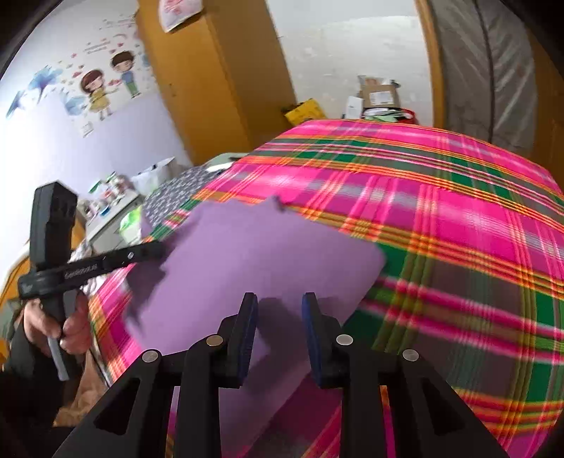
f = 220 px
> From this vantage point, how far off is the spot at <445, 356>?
~0.108 meters.
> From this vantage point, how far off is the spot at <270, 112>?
~1.197 meters.
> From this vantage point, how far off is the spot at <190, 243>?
~0.210 meters.
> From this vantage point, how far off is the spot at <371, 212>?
~0.235 meters.
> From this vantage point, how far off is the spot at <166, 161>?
~1.392 meters.
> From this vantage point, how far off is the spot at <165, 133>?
~1.426 meters.
